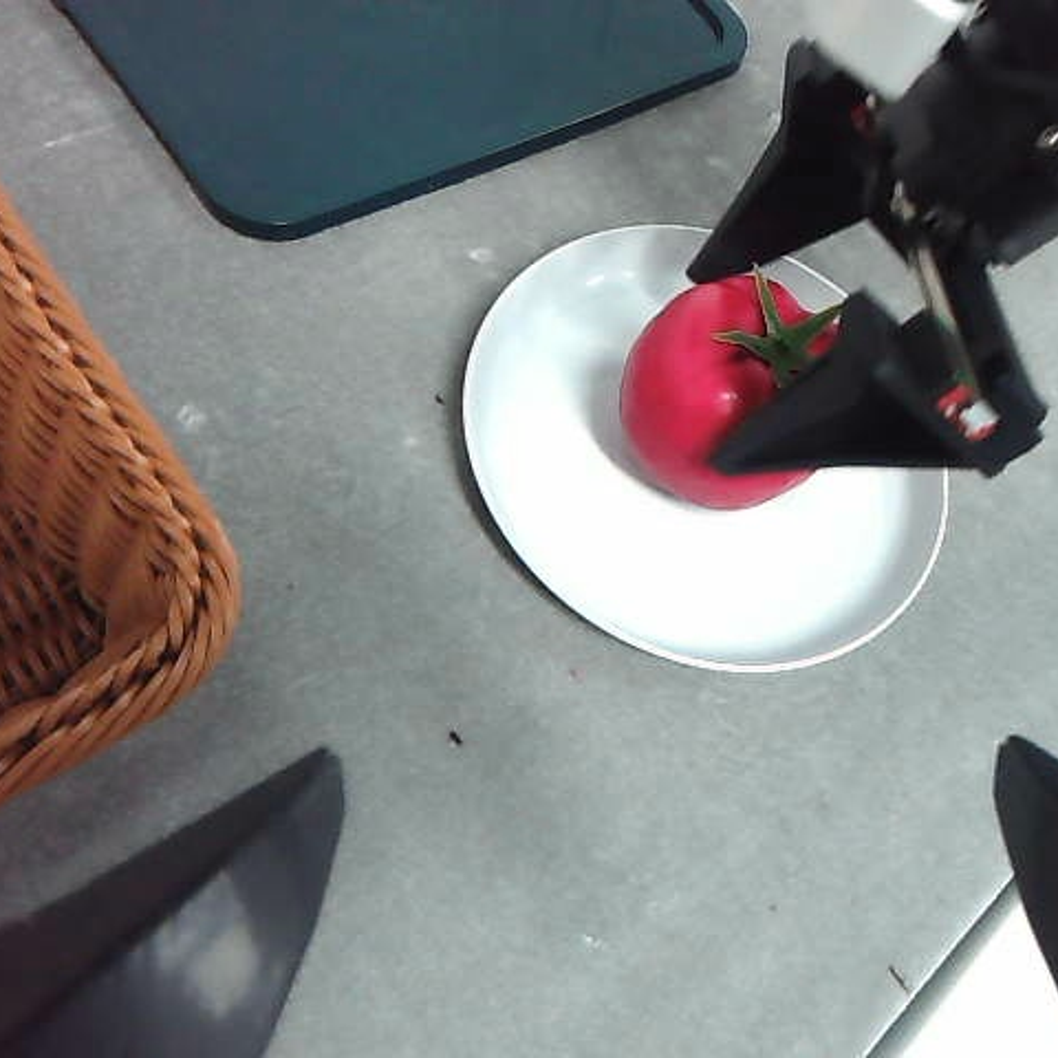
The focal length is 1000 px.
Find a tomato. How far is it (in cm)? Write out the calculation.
Pixel: (732, 340)
Endpoints: (701, 503), (744, 276)
Apparent span = √((744 - 701)² + (503 - 276)²) = 231 px
Physical span ≈ 7.9 cm
Depth = focal length · physical span / apparent span = 1000 · 7.9 / 231 = 34.2 cm
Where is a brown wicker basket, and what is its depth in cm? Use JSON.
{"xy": [95, 585], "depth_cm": 28.0}
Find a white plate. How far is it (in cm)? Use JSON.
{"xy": [776, 585], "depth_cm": 36.4}
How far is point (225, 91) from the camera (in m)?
0.383
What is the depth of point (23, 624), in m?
0.283
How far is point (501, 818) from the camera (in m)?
0.305
